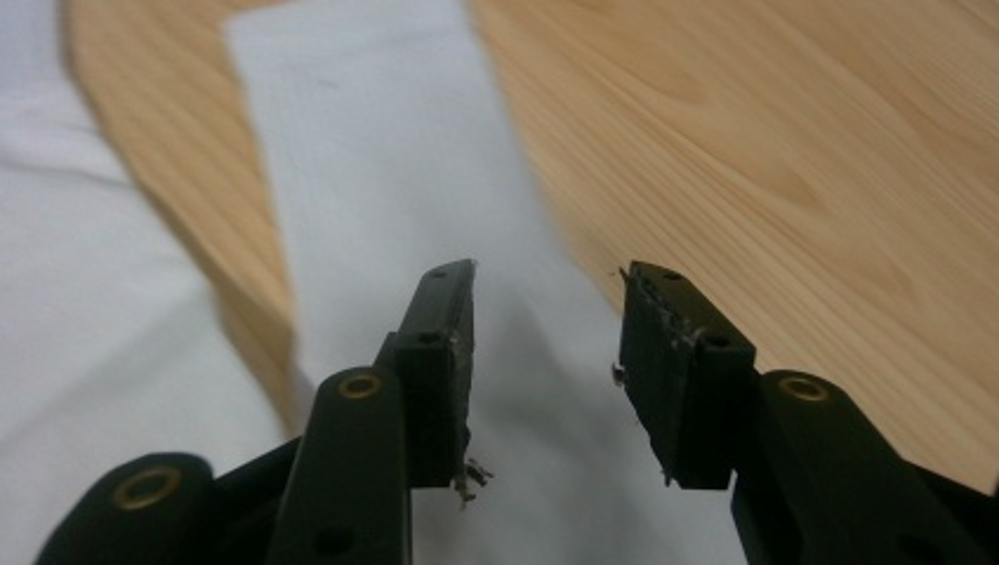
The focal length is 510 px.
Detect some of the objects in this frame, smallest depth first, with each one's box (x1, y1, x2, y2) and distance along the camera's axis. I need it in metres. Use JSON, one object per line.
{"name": "white cloth", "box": [0, 0, 283, 565], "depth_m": 0.122}
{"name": "white cloth", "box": [229, 0, 745, 565], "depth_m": 0.148}

